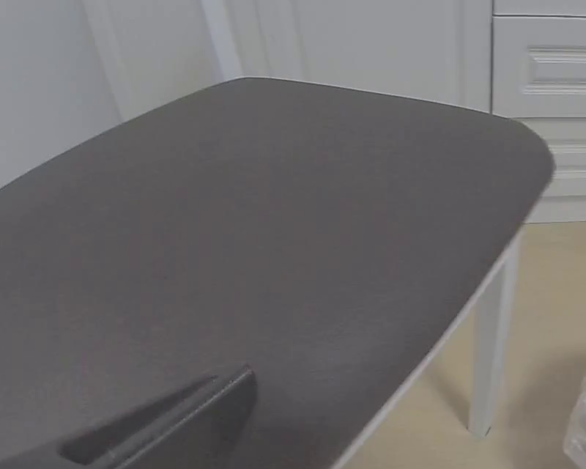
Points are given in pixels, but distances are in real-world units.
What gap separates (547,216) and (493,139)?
661 mm

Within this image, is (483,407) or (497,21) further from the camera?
(497,21)

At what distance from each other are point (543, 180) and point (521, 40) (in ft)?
1.568

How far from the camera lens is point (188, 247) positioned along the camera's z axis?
0.570ft

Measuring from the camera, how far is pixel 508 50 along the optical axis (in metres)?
0.497

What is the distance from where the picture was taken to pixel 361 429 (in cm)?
10.9

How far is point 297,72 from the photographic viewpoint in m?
0.663

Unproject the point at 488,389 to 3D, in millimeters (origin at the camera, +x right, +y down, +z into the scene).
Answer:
(197, 173, 356)

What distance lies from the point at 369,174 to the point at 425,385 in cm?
45.6

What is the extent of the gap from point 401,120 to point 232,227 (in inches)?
5.32

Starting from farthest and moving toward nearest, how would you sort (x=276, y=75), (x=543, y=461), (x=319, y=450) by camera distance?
(x=276, y=75) > (x=543, y=461) > (x=319, y=450)

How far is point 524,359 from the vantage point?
50.0cm

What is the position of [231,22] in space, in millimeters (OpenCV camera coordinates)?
(-129, -370, 636)

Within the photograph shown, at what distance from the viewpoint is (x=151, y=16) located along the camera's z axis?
675mm

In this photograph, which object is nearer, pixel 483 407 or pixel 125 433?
pixel 125 433

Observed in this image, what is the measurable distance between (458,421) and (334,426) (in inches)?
18.45

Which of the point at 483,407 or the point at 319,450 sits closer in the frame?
the point at 319,450

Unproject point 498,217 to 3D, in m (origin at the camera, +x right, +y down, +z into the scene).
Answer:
(0.088, -0.006, 0.148)

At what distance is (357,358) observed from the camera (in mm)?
115

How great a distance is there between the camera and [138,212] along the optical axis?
21.1 cm

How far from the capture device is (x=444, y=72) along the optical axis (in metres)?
0.566

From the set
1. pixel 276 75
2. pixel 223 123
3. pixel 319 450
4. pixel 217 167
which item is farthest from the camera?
pixel 276 75
